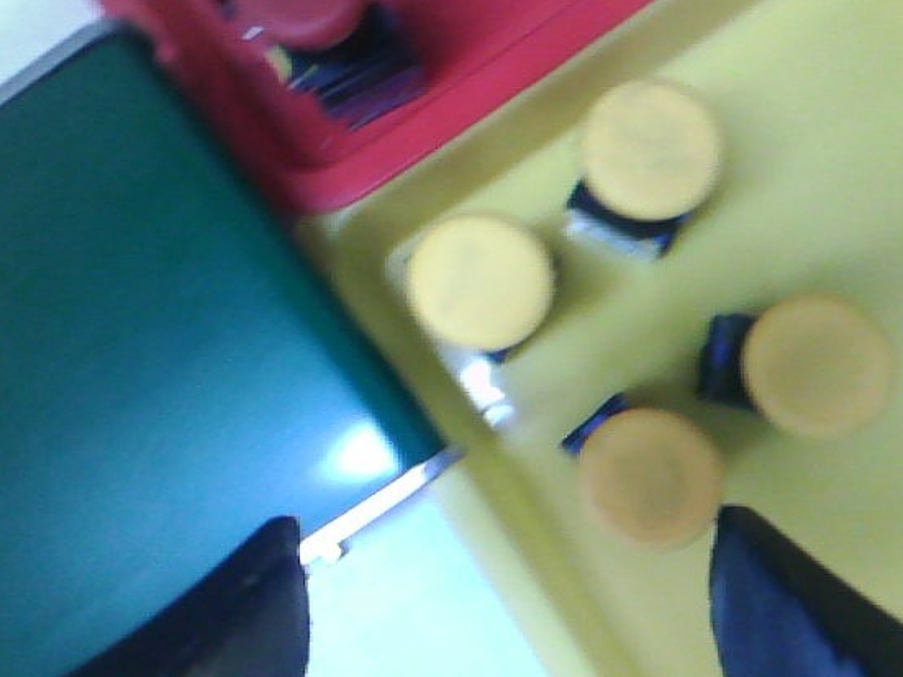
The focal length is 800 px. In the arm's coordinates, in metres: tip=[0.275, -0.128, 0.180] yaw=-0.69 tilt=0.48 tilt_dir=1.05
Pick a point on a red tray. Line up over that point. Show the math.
Red tray: at (489, 36)
Going straight down, the gripper lands at: (556, 498)
Error right in the picture ≈ -0.018 m
Error up in the picture ≈ 0.162 m
Picture right, in the arm's axes = (cos(yaw), sin(yaw)) = (cos(-0.69), sin(-0.69)) = (0.771, -0.637)
Picture up, in the arm's axes = (-sin(yaw), cos(yaw)) = (0.637, 0.771)
Move = error right × picture right + error up × picture up = -0.018 × (0.771, -0.637) + 0.162 × (0.637, 0.771) = (0.089, 0.136) m
Target = tip + move = (0.275, -0.128) + (0.089, 0.136) = (0.364, 0.008) m
Length of the move = √(0.089² + 0.136²) = 0.163 m
Lined up before the move (within 0.02 m)? 0.163 ≥ 0.02, so no
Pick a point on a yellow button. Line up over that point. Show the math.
Yellow button: at (649, 466)
Going straight down, the gripper lands at: (556, 498)
Error right in the picture ≈ 0.028 m
Error up in the picture ≈ 0.012 m
Picture right, in the arm's axes = (cos(yaw), sin(yaw)) = (cos(-0.69), sin(-0.69)) = (0.771, -0.637)
Picture up, in the arm's axes = (-sin(yaw), cos(yaw)) = (0.637, 0.771)
Move = error right × picture right + error up × picture up = 0.028 × (0.771, -0.637) + 0.012 × (0.637, 0.771) = (0.029, -0.009) m
Target = tip + move = (0.275, -0.128) + (0.029, -0.009) = (0.304, -0.137) m
Length of the move = √(0.029² + (-0.009)²) = 0.030 m
Lined up before the move (within 0.02 m)? 0.030 ≥ 0.02, so no
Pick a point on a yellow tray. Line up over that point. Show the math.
Yellow tray: at (872, 100)
Going straight down, the gripper lands at: (556, 498)
Error right in the picture ≈ 0.114 m
Error up in the picture ≈ 0.135 m
Picture right, in the arm's axes = (cos(yaw), sin(yaw)) = (cos(-0.69), sin(-0.69)) = (0.771, -0.637)
Picture up, in the arm's axes = (-sin(yaw), cos(yaw)) = (0.637, 0.771)
Move = error right × picture right + error up × picture up = 0.114 × (0.771, -0.637) + 0.135 × (0.637, 0.771) = (0.174, 0.031) m
Target = tip + move = (0.275, -0.128) + (0.174, 0.031) = (0.449, -0.097) m
Length of the move = √(0.174² + 0.031²) = 0.177 m
Lined up before the move (within 0.02 m)? 0.177 ≥ 0.02, so no
